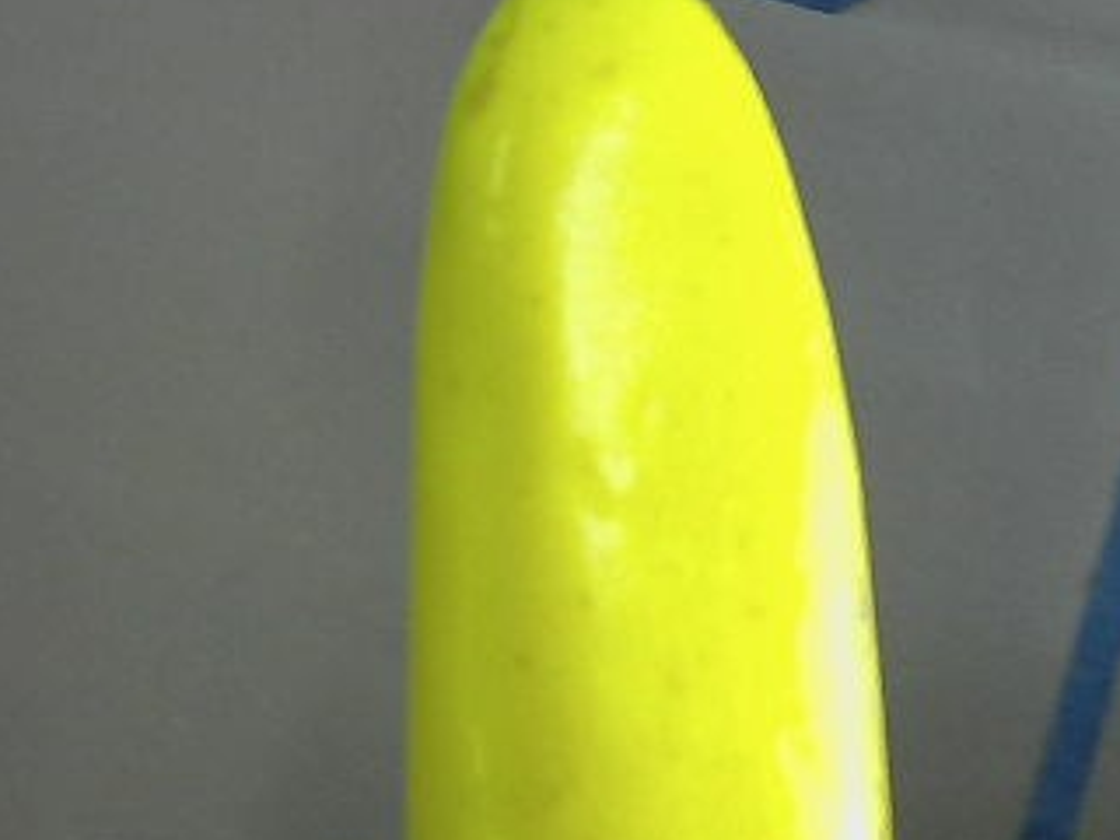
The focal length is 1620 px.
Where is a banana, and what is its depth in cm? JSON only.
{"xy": [645, 701], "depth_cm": 11.3}
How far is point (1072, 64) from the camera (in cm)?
36.5
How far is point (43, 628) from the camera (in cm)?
38.8
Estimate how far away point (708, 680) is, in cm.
11.3
